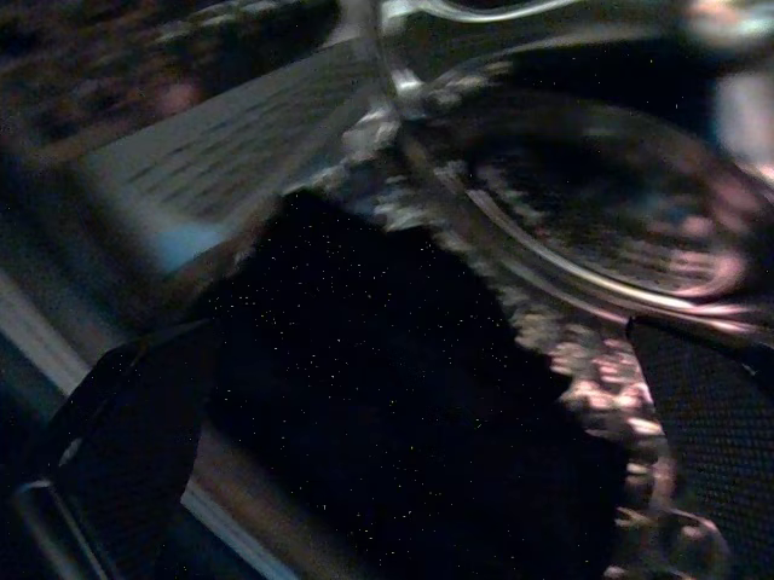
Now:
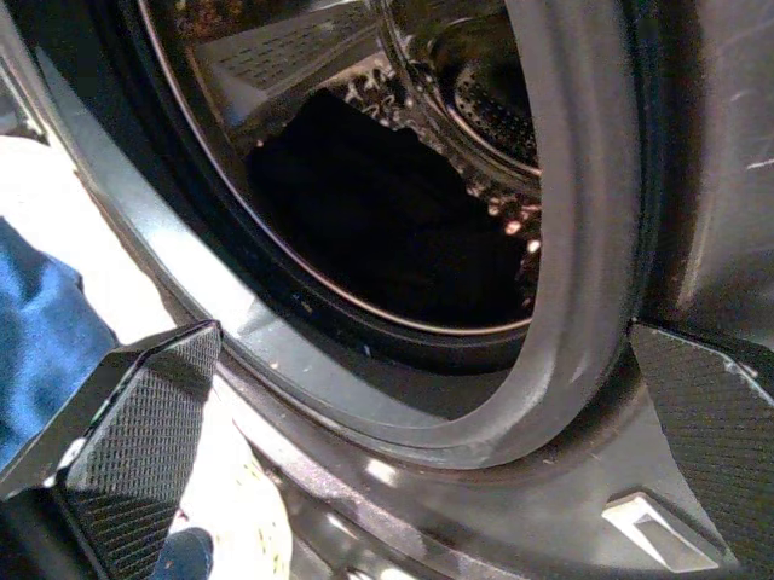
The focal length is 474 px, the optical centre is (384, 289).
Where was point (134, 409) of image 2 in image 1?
on the gripper
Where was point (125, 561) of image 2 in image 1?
on the gripper
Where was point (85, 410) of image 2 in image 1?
on the gripper
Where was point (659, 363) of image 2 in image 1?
on the gripper
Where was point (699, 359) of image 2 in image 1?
on the gripper
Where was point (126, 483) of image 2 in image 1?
on the gripper
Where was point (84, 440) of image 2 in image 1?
on the gripper
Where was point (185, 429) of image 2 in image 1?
on the gripper
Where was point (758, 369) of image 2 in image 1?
on the gripper
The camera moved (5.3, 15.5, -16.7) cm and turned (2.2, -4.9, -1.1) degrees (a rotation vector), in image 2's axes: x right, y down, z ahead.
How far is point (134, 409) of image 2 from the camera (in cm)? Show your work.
Same point in image 1: it moves with the camera, so can't triangulate
Depth by eye ~ 7.2 cm
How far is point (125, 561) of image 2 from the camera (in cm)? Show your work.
Same point in image 1: it moves with the camera, so can't triangulate
Depth by eye ~ 6.8 cm
